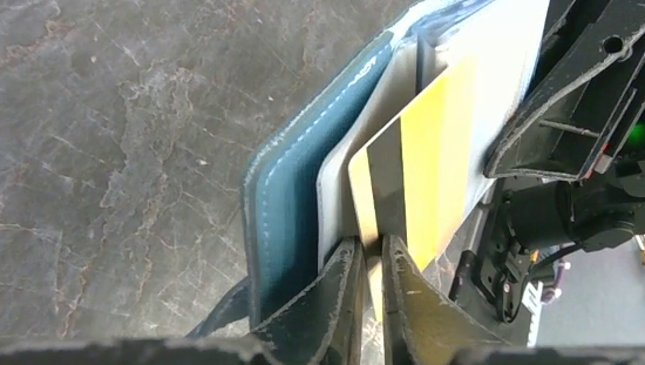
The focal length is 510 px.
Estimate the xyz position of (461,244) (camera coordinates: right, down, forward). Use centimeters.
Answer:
(12.6, 5.6, 44.8)

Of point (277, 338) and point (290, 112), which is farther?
point (290, 112)

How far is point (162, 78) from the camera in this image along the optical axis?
0.967 feet

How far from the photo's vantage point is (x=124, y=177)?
0.872ft

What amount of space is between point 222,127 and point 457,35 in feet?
0.68

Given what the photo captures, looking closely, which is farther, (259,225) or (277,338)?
(259,225)

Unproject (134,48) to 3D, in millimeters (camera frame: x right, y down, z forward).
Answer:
(-101, -73, 288)

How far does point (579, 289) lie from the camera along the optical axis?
0.59 metres

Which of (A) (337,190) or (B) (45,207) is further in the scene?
(B) (45,207)

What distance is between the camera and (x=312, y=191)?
12.2 centimetres

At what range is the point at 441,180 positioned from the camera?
0.16 metres

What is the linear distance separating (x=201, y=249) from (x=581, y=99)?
208 millimetres

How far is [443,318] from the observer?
8.4 cm

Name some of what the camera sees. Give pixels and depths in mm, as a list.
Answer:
- paler card (487, 46): 145 mm
- tan-gold credit card (435, 151): 147 mm
- card holder (282, 191): 114 mm

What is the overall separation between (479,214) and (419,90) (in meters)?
0.37

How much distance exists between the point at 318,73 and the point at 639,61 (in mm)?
224

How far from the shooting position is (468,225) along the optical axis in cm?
46.2

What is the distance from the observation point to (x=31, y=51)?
0.829 ft
